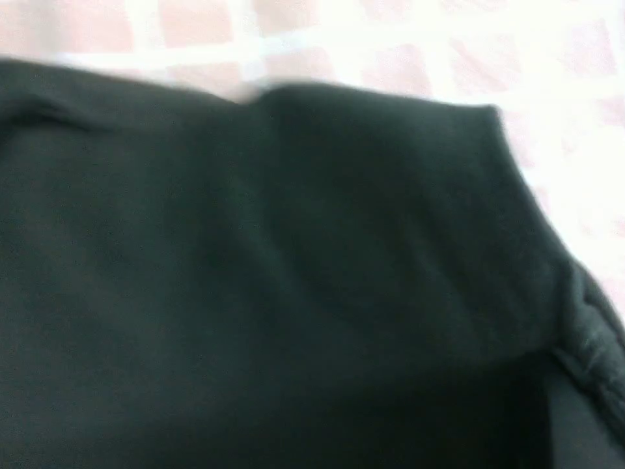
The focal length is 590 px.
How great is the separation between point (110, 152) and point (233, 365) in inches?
4.51

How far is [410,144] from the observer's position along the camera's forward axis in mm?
249

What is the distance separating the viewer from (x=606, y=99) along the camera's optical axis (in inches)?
11.35

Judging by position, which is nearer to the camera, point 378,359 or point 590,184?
point 378,359

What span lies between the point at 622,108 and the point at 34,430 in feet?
1.03

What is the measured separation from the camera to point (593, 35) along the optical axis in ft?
0.95

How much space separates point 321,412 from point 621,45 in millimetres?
231

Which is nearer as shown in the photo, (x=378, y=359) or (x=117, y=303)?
(x=378, y=359)

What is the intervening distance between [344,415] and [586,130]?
0.18 metres

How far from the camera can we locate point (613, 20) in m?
0.29

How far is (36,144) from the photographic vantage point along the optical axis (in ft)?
0.94

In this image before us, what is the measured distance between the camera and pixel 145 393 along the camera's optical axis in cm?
26.4

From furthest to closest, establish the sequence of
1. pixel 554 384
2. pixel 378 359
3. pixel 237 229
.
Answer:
pixel 237 229
pixel 378 359
pixel 554 384

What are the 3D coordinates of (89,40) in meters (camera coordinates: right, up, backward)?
(-0.106, 0.093, -0.297)

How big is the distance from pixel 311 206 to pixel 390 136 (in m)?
0.05

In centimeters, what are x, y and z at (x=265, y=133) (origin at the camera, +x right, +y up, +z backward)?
(-2.1, 4.6, -27.3)

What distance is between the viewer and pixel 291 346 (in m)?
0.25

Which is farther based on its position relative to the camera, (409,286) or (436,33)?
(436,33)

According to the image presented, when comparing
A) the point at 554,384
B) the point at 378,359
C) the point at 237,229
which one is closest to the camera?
the point at 554,384

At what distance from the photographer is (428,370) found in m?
0.23

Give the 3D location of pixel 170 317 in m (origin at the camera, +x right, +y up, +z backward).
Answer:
(-0.062, -0.037, -0.268)

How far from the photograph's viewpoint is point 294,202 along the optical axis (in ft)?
0.86

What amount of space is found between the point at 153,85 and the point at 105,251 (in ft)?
0.26
